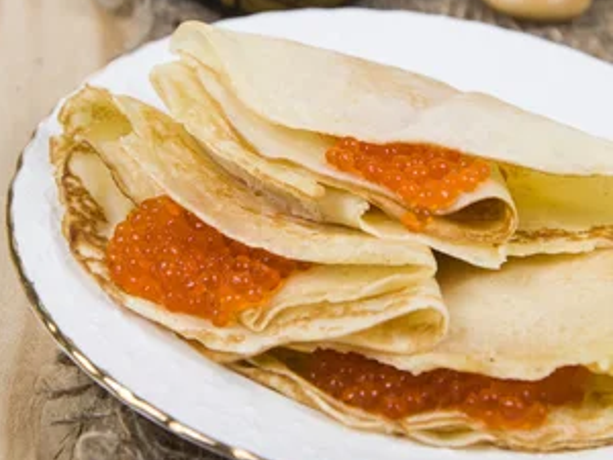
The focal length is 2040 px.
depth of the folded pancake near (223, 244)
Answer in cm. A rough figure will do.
Depth: 65 cm.
